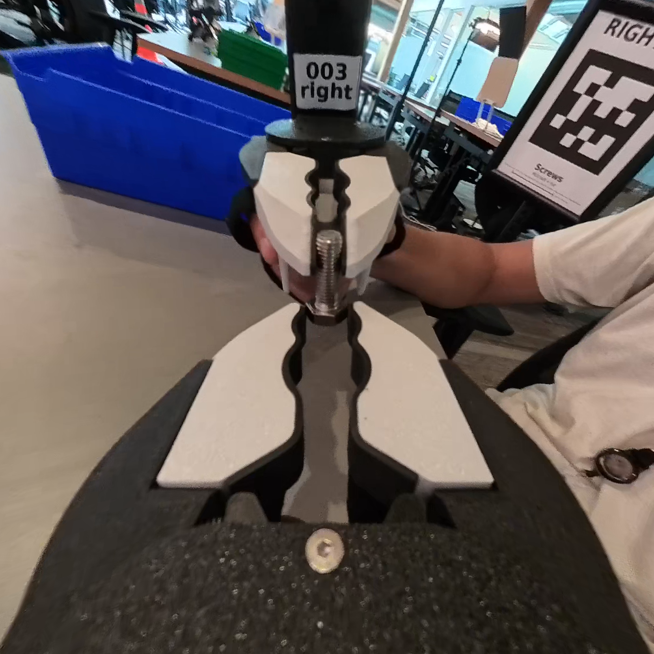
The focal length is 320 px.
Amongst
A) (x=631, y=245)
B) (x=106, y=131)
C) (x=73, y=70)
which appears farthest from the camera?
(x=73, y=70)

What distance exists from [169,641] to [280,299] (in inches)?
11.11

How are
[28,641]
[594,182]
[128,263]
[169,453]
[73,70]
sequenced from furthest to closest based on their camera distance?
[594,182], [73,70], [128,263], [169,453], [28,641]

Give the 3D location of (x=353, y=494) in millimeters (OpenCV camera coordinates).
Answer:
(17, 103, 193)

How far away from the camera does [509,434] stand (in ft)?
0.234

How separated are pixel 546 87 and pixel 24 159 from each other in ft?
2.743

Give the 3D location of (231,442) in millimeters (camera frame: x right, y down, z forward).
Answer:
(-21, 26, 70)

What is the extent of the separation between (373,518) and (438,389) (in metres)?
0.142

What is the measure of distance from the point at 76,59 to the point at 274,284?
0.338 metres

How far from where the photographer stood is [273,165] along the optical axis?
0.158 meters

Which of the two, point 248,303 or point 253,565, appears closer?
point 253,565

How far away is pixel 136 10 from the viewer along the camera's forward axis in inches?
153.46

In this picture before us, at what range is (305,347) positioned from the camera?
0.276m

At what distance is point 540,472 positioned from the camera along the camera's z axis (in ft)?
0.209

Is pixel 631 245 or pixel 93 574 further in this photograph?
pixel 631 245

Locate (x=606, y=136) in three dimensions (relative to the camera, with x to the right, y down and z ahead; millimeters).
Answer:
(500, -339, 566)

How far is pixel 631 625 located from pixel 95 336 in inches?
10.62

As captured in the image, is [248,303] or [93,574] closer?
[93,574]

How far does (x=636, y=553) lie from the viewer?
278mm

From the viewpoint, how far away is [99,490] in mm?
61

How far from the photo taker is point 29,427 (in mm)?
168

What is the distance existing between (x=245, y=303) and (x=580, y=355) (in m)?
0.390

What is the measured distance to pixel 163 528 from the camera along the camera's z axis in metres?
0.055
